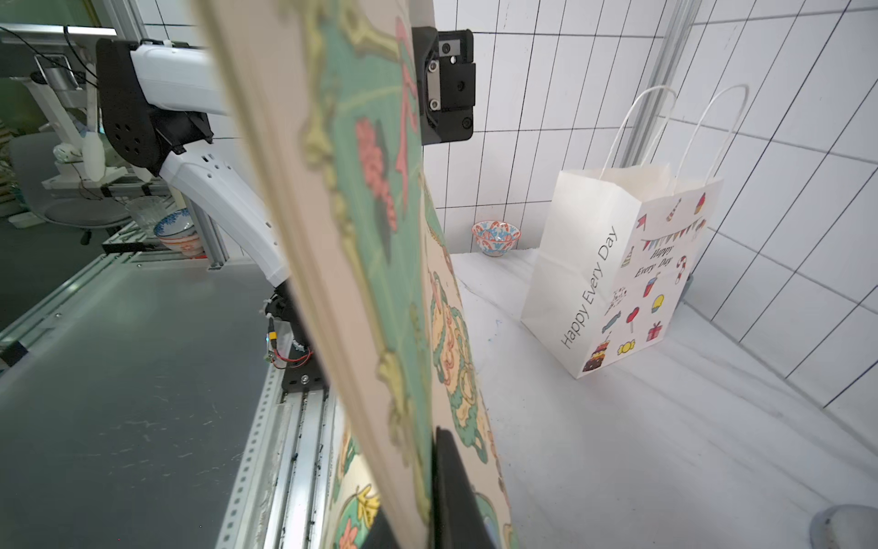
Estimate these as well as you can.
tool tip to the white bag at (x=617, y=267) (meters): 0.38
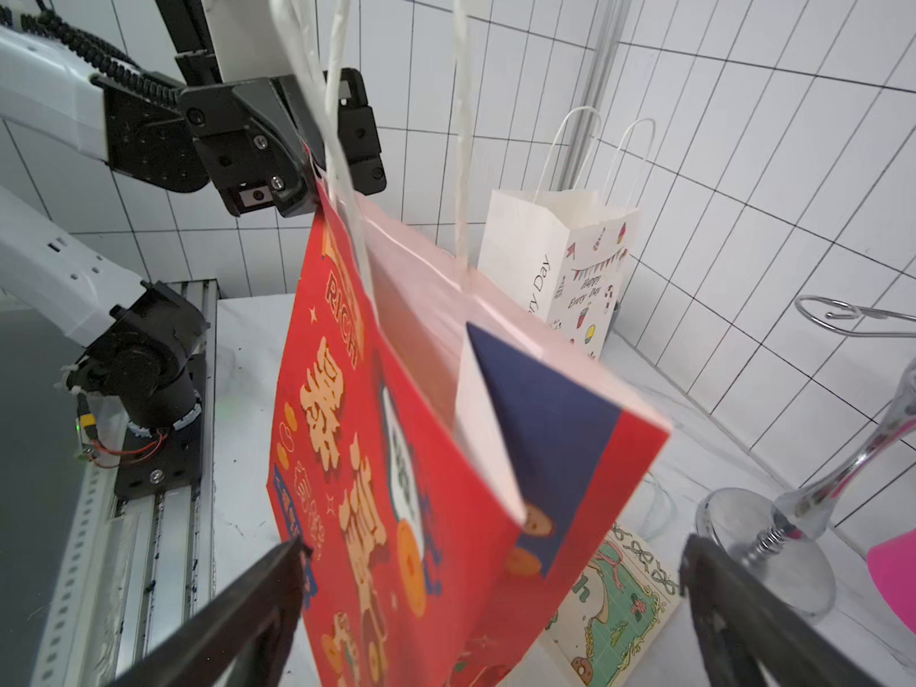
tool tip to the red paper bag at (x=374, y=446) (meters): 0.05
